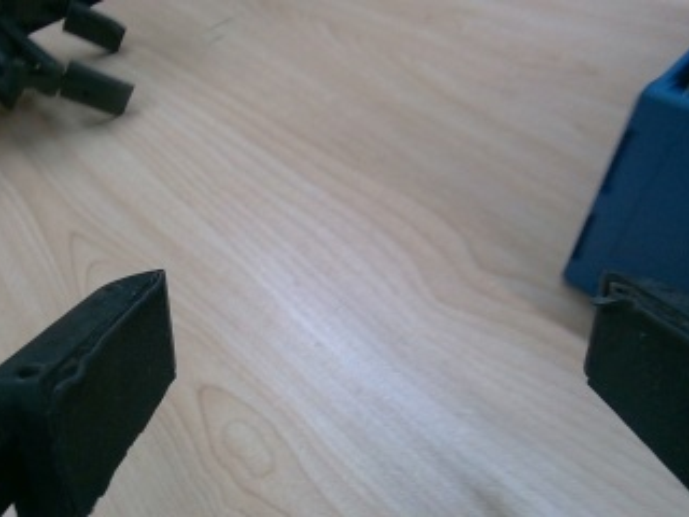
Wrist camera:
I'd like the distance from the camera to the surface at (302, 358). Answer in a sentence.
The picture puts the surface at (302, 358) at a depth of 18.9 cm.
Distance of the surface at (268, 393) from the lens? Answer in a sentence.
Relative to the camera, the surface at (268, 393) sits at a depth of 18.2 cm.
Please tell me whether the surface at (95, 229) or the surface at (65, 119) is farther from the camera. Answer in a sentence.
For the surface at (95, 229) versus the surface at (65, 119), the deeper object is the surface at (65, 119).
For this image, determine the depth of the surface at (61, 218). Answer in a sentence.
The z-distance from the camera to the surface at (61, 218) is 25.9 cm.
